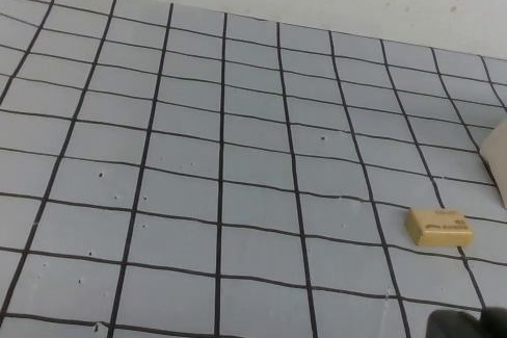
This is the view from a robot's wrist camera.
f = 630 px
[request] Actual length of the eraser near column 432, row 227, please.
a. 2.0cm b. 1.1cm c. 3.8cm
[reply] c.
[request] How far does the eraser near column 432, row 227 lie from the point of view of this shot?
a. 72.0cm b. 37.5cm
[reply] b.
